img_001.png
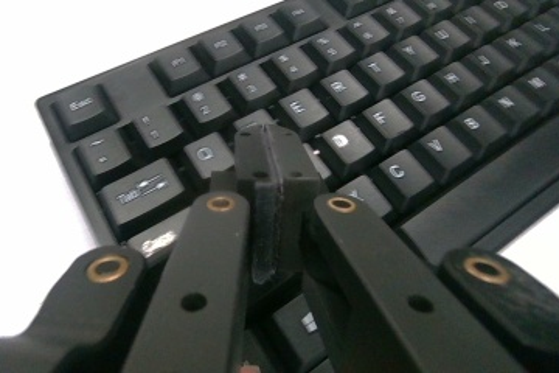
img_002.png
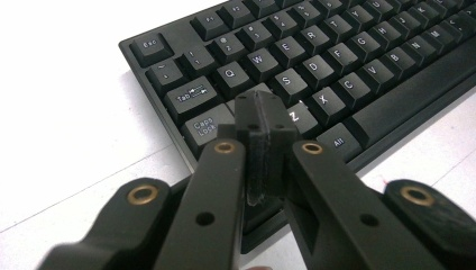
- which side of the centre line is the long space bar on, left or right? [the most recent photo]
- Right.
